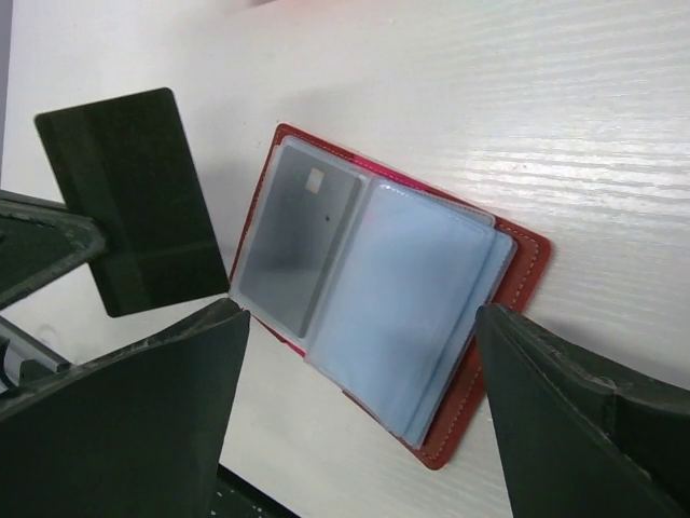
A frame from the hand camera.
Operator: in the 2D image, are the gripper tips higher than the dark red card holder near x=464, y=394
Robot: yes
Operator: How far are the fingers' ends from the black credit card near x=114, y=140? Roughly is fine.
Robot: 119 millimeters
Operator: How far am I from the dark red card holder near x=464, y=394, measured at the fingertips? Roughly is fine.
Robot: 64 millimeters
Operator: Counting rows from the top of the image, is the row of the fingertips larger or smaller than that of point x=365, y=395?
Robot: smaller
